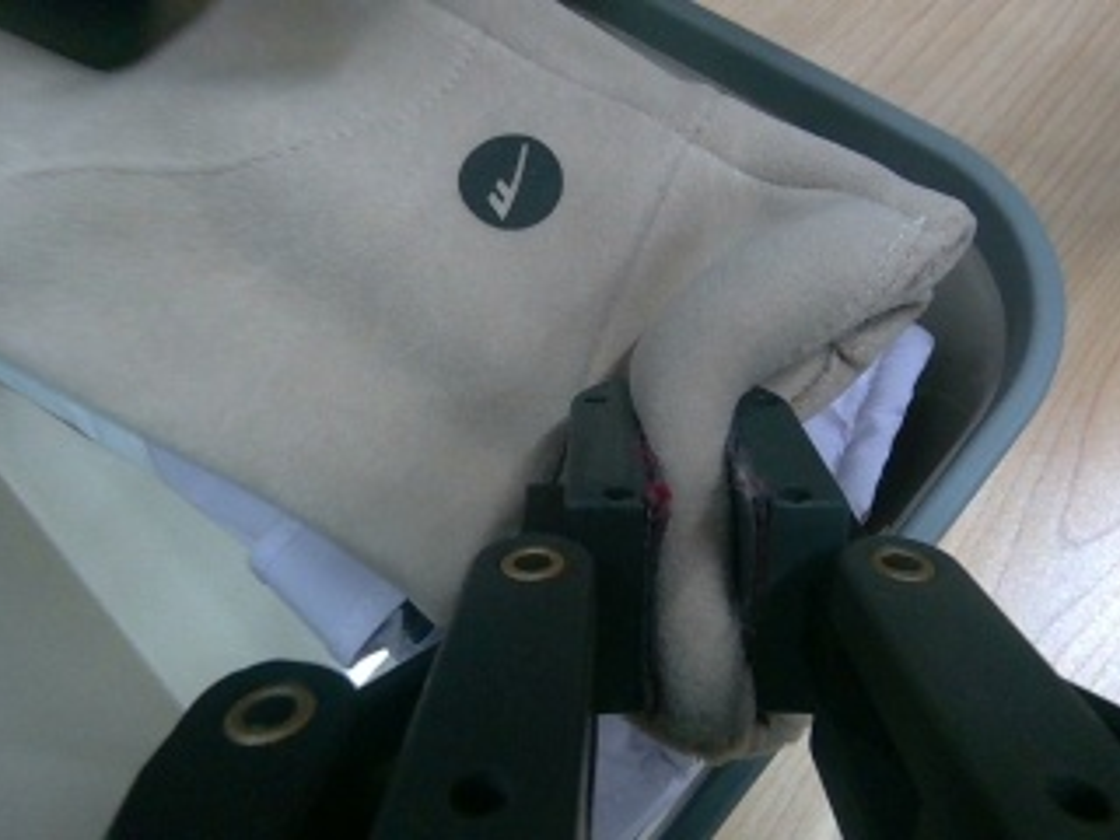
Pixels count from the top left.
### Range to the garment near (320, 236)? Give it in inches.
4.4 in

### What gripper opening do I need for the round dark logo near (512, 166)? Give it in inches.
0.6 in

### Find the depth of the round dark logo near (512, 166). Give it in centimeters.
12.1 cm

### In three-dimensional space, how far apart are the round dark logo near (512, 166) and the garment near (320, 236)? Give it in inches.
1.2 in

